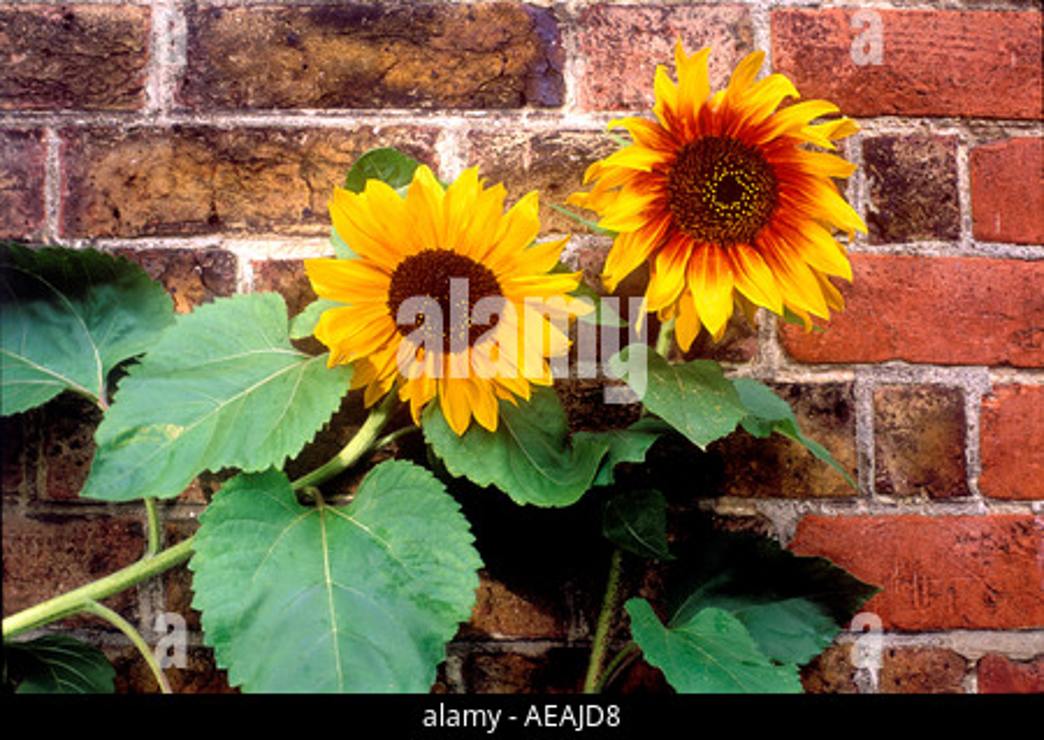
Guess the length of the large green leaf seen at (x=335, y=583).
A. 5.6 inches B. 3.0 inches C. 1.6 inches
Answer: A
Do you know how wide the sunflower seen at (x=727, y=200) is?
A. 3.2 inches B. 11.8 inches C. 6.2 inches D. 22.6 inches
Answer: C
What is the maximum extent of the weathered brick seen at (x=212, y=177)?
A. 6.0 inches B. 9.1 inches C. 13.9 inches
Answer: B
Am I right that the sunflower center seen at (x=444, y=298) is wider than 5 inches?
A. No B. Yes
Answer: A
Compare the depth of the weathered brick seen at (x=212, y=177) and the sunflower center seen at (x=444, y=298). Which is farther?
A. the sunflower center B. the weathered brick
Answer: B
